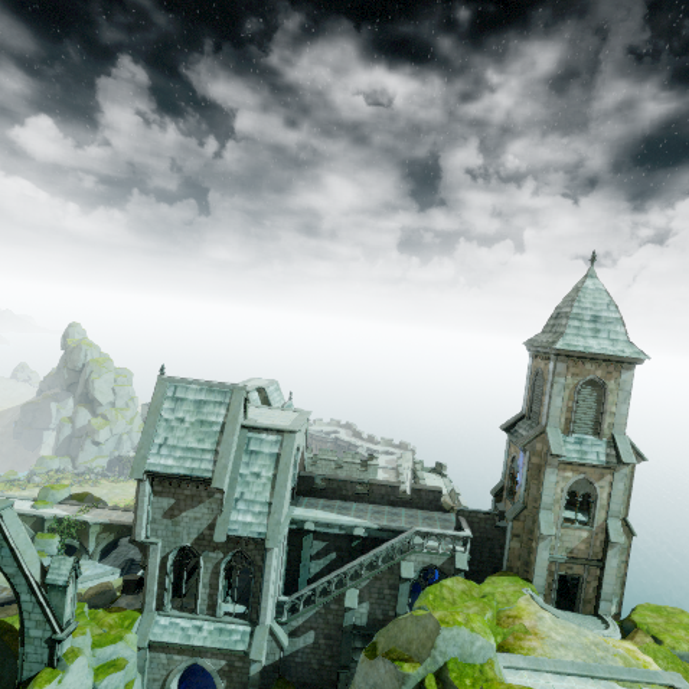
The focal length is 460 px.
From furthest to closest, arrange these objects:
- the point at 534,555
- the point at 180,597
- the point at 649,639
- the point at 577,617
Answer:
the point at 180,597 > the point at 534,555 > the point at 577,617 > the point at 649,639

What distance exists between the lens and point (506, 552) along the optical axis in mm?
28165

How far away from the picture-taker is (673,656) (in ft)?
67.7

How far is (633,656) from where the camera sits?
1915 cm

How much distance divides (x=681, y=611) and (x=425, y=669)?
66.0ft

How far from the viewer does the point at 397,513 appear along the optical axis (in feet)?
107

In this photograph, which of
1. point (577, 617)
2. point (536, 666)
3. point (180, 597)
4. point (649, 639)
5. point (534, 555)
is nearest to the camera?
point (536, 666)

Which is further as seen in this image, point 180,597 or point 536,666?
point 180,597

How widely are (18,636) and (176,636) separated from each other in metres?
7.90

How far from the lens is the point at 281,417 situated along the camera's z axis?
32930 mm

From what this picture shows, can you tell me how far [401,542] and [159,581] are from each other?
14.8 metres

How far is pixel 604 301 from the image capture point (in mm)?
27966

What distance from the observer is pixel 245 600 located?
31532mm

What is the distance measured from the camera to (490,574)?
30.1m

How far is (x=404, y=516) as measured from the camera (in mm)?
32336

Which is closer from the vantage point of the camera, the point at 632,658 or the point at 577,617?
the point at 632,658

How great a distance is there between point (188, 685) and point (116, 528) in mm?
27376

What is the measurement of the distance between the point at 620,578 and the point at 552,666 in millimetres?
12712

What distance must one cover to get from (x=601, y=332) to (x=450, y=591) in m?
17.7

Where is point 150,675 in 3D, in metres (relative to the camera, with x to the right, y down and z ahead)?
(-11.42, 19.89, 27.88)

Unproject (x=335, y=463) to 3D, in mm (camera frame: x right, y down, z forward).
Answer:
(-860, 13915, 52490)

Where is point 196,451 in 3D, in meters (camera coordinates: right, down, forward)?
(-8.72, 6.62, 28.17)

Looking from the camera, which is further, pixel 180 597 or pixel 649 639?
pixel 180 597
